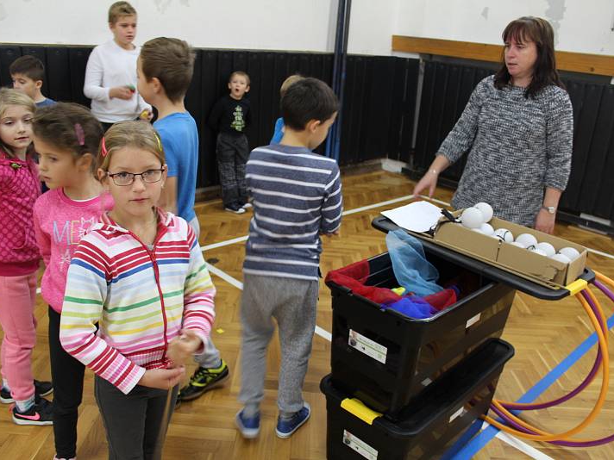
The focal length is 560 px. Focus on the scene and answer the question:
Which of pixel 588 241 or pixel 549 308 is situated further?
pixel 588 241

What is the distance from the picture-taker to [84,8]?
4.31m

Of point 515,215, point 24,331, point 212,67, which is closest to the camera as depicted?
point 24,331

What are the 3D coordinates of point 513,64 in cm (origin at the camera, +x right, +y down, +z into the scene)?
(90, -72, 243)

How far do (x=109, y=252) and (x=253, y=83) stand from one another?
439cm

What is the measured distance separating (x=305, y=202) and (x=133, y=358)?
0.80 m

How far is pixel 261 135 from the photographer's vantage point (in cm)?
574

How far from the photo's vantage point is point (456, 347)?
79.7 inches

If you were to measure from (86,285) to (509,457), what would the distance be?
6.31 feet

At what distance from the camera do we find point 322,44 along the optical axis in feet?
20.3

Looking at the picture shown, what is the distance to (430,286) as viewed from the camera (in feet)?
6.69

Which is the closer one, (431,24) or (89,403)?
(89,403)

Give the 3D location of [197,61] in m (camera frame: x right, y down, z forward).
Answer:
(-0.99, -1.52, 5.00)

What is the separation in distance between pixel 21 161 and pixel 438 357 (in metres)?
1.70

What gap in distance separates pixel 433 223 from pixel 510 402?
1.14m

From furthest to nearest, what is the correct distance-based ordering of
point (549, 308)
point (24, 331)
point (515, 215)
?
1. point (549, 308)
2. point (515, 215)
3. point (24, 331)

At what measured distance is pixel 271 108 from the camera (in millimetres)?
5706

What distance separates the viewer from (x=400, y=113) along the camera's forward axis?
7.00 meters

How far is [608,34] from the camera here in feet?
17.3

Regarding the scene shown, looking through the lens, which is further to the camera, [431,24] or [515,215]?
[431,24]

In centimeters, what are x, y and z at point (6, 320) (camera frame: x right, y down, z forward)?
(-118, 35, 218)

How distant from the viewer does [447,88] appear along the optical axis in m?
6.36

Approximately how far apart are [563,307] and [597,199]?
6.76 feet
